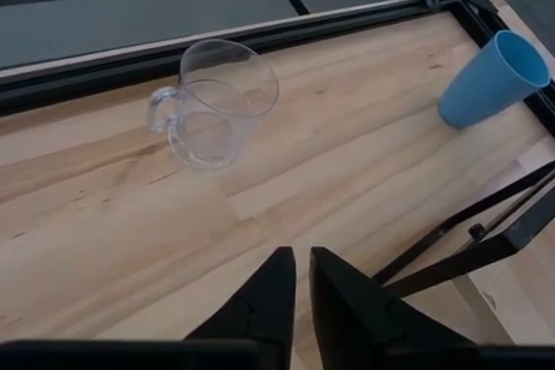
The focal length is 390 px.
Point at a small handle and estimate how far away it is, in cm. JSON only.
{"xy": [166, 94], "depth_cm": 26.1}
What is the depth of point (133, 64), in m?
0.34
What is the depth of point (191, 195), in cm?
32.0
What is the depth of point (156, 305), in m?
0.28
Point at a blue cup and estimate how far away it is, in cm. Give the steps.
Location: (505, 73)
Edges: (474, 56), (504, 107)
Size in the image = sqrt((504 - 474)**2 + (107 - 56)**2) = 59 px
Actual size ~ 6.8 cm
Distance from the camera = focal length * actual size / size in the image = 390 * 6.8 / 59 = 44.9 cm
